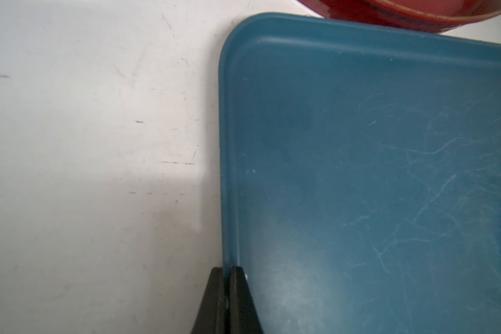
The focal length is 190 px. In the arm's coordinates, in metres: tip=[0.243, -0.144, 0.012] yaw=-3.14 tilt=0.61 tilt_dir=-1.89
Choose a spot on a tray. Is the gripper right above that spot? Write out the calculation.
Tray: at (363, 127)
Where the gripper would land: (230, 274)
Error right in the image ≈ 0.083 m
Error up in the image ≈ 0.075 m
Image right, in the arm's axes = (cos(yaw), sin(yaw)) = (cos(-3.14), sin(-3.14)) = (-1.000, -0.002)
Image up, in the arm's axes = (-sin(yaw), cos(yaw)) = (0.002, -1.000)
Move = error right × image right + error up × image up = 0.083 × (-1.000, -0.002) + 0.075 × (0.002, -1.000) = (-0.083, -0.075) m
Target = tip + move = (0.243, -0.144) + (-0.083, -0.075) = (0.160, -0.219) m
Distance to move = √((-0.083)² + (-0.075)²) = 0.112 m
Lined up (within 0.02 m)? 0.112 ≥ 0.02, so no
